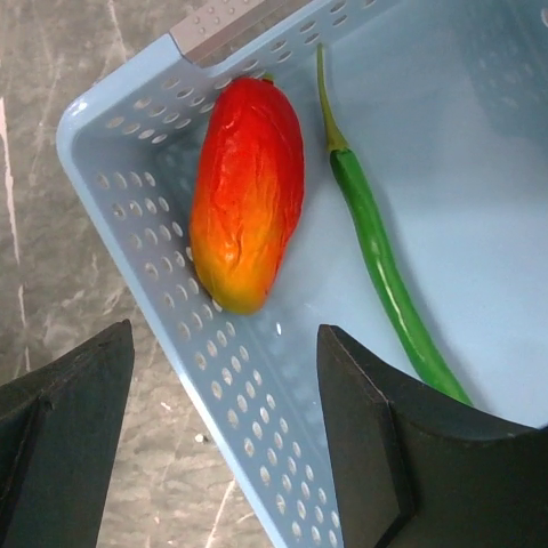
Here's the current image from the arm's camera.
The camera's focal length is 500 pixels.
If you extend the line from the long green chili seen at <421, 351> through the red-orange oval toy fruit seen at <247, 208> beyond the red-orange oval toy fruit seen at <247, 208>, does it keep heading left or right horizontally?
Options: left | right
left
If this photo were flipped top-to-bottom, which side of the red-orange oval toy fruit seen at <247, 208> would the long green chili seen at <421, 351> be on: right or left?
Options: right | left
right
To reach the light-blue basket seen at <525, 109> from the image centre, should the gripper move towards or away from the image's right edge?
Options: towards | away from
towards
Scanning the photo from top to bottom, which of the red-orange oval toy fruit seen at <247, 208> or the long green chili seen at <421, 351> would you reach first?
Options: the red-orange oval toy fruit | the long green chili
the red-orange oval toy fruit
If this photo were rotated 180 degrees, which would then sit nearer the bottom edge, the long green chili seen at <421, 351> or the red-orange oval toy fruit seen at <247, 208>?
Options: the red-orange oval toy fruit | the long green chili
the red-orange oval toy fruit
